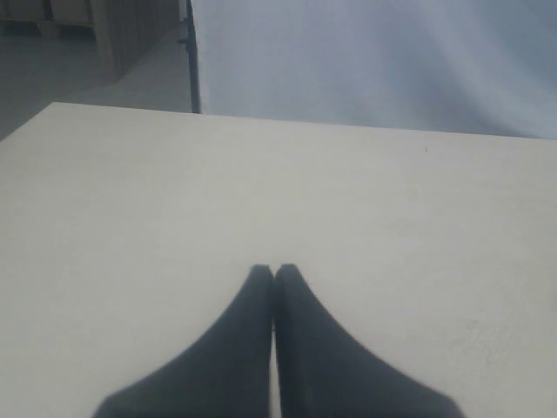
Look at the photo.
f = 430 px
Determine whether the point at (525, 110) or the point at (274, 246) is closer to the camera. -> point at (274, 246)
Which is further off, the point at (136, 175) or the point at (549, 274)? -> point at (136, 175)
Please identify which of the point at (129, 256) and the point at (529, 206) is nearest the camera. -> point at (129, 256)
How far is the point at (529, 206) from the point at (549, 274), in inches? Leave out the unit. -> 4.7
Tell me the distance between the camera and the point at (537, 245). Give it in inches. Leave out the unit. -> 17.0
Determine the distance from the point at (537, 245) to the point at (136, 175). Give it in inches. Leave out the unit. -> 17.2
